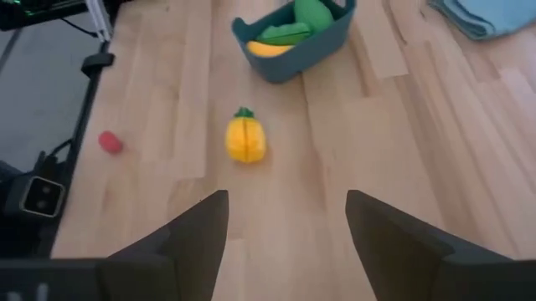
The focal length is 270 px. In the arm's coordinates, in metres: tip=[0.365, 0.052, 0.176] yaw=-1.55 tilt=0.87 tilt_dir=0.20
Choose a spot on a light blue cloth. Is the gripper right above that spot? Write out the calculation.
Light blue cloth: pixel (487, 19)
Where the gripper would land: (316, 258)
Gap right in the picture ≈ 0.241 m
Gap up in the picture ≈ 0.276 m
Picture right, in the arm's axes = (cos(yaw), sin(yaw)) = (cos(-1.55), sin(-1.55)) = (0.021, -1.000)
Picture up, in the arm's axes = (-sin(yaw), cos(yaw)) = (1.000, 0.021)
Move = gap right × picture right + gap up × picture up = 0.241 × (0.021, -1.000) + 0.276 × (1.000, 0.021) = (0.281, -0.235) m
New position = tip + move = (0.365, 0.052) + (0.281, -0.235) = (0.646, -0.183) m
Length of the move = √(0.281² + (-0.235)²) = 0.366 m
Lined up (within 0.02 m)? 0.366 ≥ 0.02, so no
